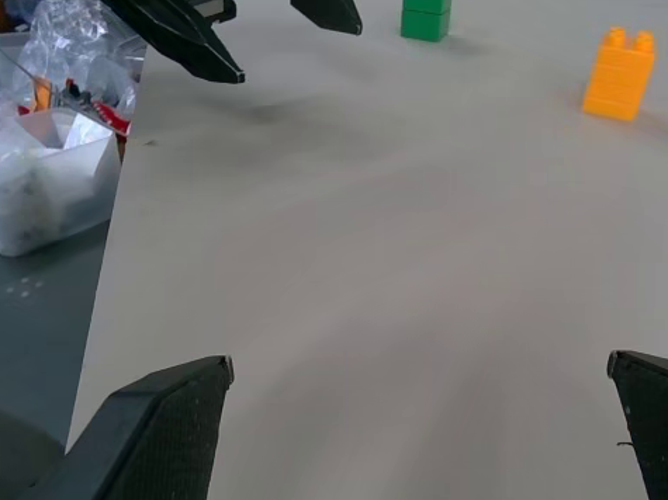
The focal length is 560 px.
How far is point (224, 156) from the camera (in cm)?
25.8
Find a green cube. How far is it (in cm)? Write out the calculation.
Position in the image: (426, 17)
Edges: (401, 25), (447, 27)
Apparent size = √((447 - 401)² + (27 - 25)²) = 46 px
Real size ≈ 3.5 cm
Depth = focal length × real size / apparent size = 560 × 3.5 / 46 = 42.6 cm
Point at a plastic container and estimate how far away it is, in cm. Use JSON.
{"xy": [34, 174], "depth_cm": 118.7}
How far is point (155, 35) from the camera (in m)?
0.247
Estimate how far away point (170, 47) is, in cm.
25.1
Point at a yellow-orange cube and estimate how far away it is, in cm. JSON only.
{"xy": [620, 76], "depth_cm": 31.6}
